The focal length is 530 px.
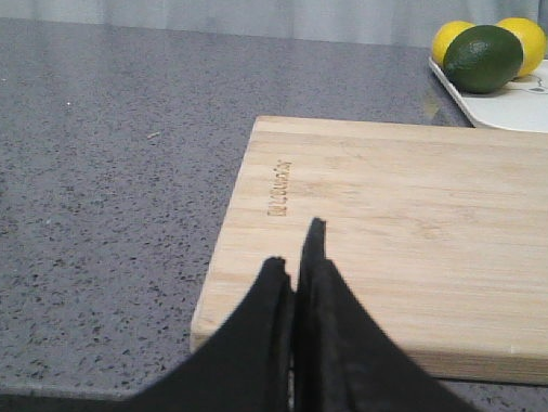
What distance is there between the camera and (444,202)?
295 millimetres

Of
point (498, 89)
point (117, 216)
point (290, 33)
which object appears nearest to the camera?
point (117, 216)

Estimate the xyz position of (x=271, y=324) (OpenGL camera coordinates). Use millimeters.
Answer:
(0, -20, -90)

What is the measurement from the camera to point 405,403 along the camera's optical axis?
67mm

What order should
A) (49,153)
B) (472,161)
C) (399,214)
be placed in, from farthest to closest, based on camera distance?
1. (49,153)
2. (472,161)
3. (399,214)

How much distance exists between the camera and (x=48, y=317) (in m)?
0.231

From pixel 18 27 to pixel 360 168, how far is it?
616mm

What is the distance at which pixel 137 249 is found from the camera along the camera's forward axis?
275 millimetres

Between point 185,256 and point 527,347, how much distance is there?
0.159 m

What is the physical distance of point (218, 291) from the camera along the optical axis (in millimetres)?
220

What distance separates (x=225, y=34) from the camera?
2.499 ft

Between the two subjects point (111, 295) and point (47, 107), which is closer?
point (111, 295)

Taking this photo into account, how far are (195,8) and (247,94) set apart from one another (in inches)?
11.92

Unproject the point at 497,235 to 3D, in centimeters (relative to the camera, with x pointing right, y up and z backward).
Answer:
(11.3, -1.5, -26.5)

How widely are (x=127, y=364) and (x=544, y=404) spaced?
0.505ft

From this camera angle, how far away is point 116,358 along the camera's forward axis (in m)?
0.211

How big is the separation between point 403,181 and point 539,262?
0.093 meters

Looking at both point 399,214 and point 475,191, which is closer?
point 399,214

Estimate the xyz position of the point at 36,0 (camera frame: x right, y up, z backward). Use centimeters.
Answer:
(-33.9, 29.4, -77.1)

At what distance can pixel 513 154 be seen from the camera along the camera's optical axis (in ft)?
1.175

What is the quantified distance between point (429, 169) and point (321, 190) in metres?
0.079

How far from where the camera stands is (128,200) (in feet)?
1.049

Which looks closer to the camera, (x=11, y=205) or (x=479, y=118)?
(x=11, y=205)
